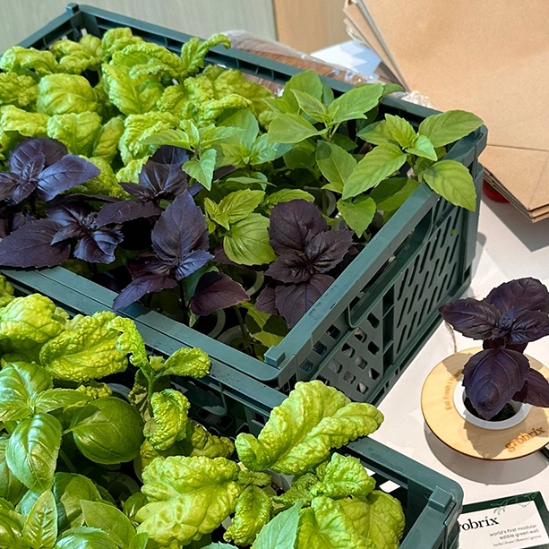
What distance separates the small potted purple basil @ <503, 351> from the camera?
About 33.8 in
So how far away from us is the round wooden disc @ <477, 434> in this picture?
About 36.6 in
